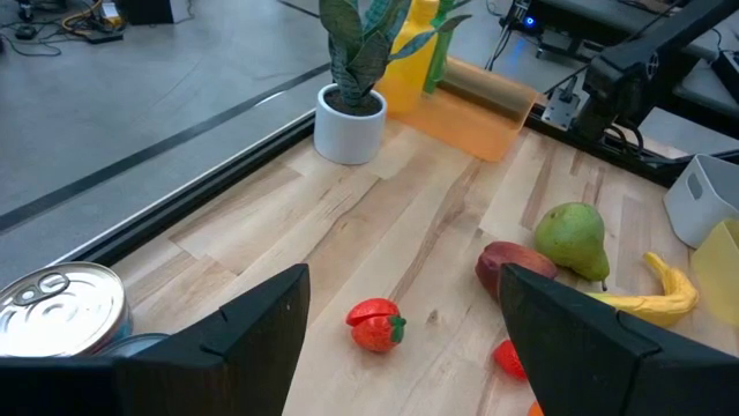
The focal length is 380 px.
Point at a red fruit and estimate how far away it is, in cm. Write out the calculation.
Location: (378, 306)
Edges: (347, 316), (394, 304)
Size in pixels = √((394 - 347)² + (316 - 304)²) = 49 px
Real size ≈ 4.2 cm
Distance = focal length × real size / size in pixels = 380 × 4.2 / 49 = 32.6 cm
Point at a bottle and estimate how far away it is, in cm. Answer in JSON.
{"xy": [401, 82], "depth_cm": 59.1}
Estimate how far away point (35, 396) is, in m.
0.035
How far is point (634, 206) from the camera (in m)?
0.578
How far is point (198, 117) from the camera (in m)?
1.952
